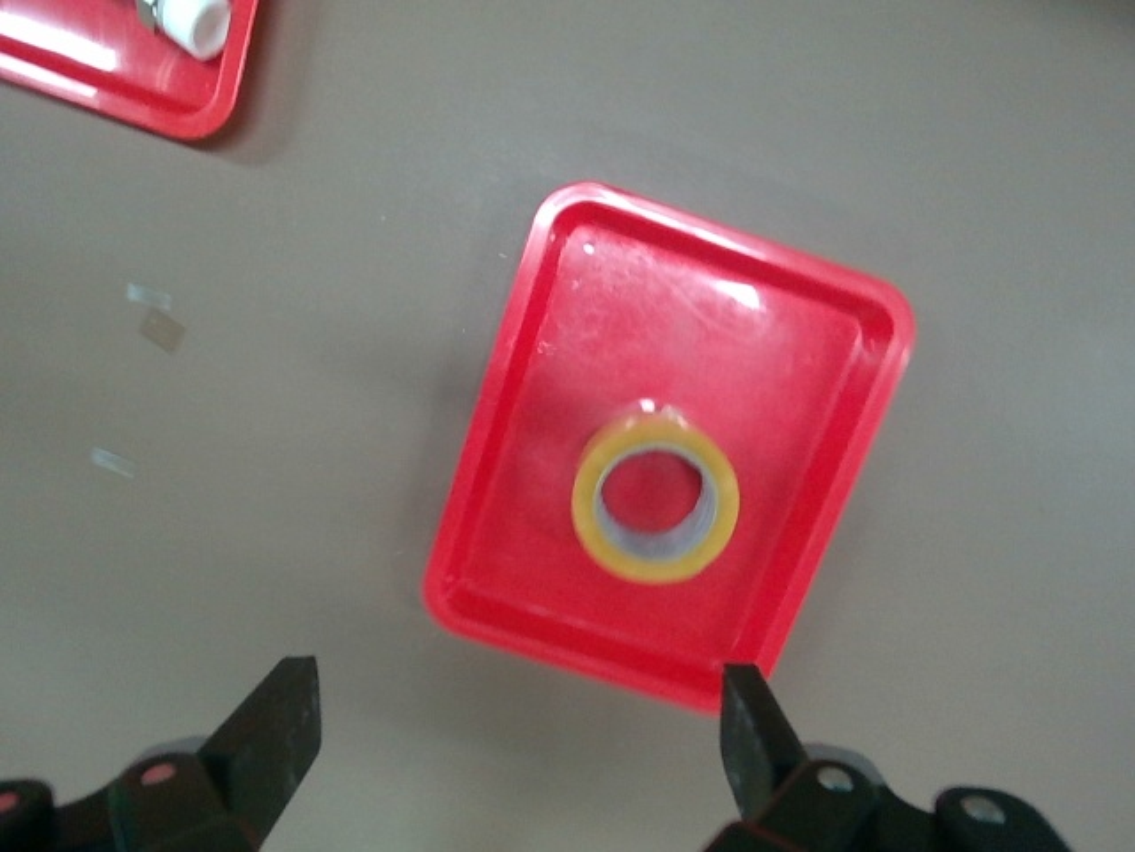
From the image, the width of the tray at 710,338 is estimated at 26.3 centimetres.
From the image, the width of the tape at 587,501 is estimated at 11.3 centimetres.
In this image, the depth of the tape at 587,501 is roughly 46.6 centimetres.
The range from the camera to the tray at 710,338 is 48.5 centimetres.
